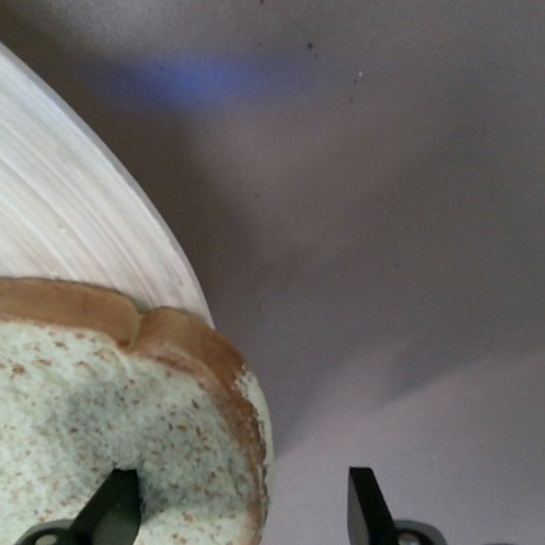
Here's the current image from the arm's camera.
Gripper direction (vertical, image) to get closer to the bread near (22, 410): up.
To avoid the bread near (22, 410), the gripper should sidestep right.
